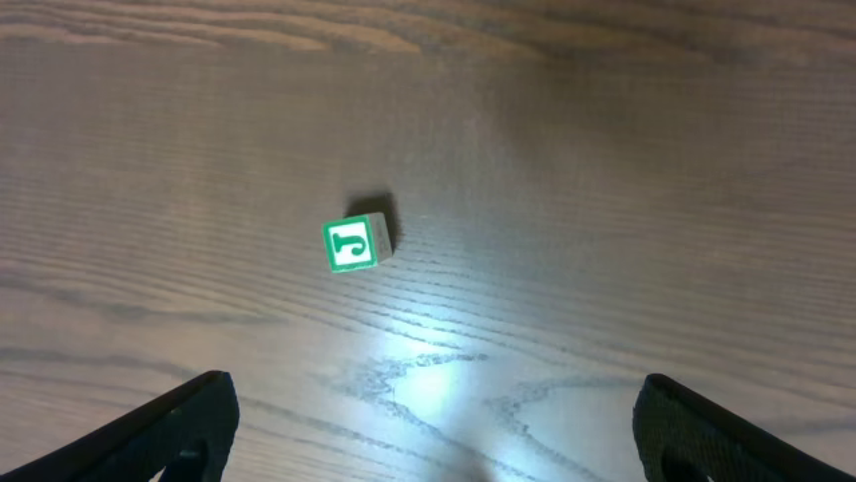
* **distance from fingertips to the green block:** 6 in.
